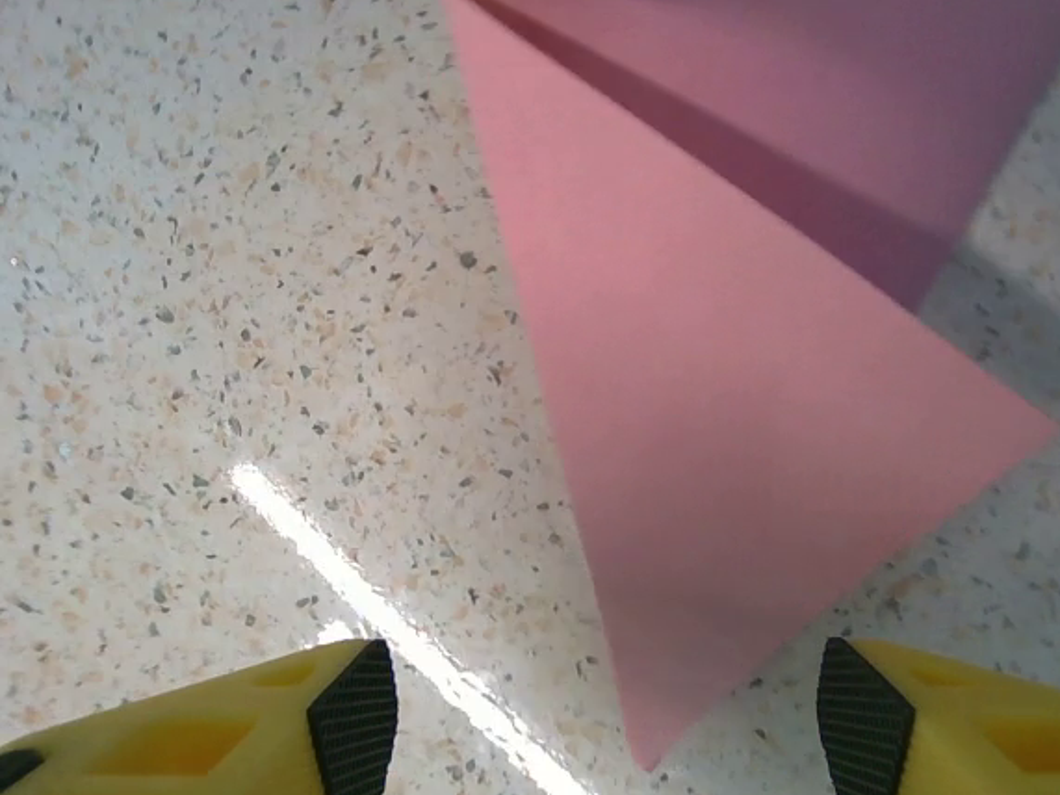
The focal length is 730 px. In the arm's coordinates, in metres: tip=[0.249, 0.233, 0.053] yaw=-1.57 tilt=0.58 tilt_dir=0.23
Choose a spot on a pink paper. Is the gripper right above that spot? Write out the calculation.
Pink paper: pixel (856, 88)
Going straight down, the gripper lands at: (642, 615)
Error right in the picture ≈ 0.043 m
Error up in the picture ≈ 0.099 m
Picture right, in the arm's axes = (cos(yaw), sin(yaw)) = (cos(-1.57), sin(-1.57)) = (0.001, -1.000)
Picture up, in the arm's axes = (-sin(yaw), cos(yaw)) = (1.000, 0.001)
Move = error right × picture right + error up × picture up = 0.043 × (0.001, -1.000) + 0.099 × (1.000, 0.001) = (0.099, -0.043) m
New position = tip + move = (0.249, 0.233) + (0.099, -0.043) = (0.348, 0.190) m
Distance to move = √(0.099² + (-0.043)²) = 0.108 m
Lined up (within 0.02 m)? 0.108 ≥ 0.02, so no
